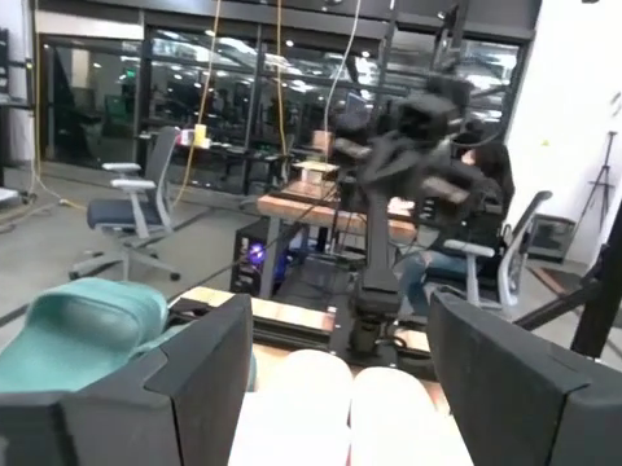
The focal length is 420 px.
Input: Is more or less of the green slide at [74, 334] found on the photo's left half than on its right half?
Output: more
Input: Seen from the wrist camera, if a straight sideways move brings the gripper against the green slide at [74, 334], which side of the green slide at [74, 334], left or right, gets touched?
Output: right
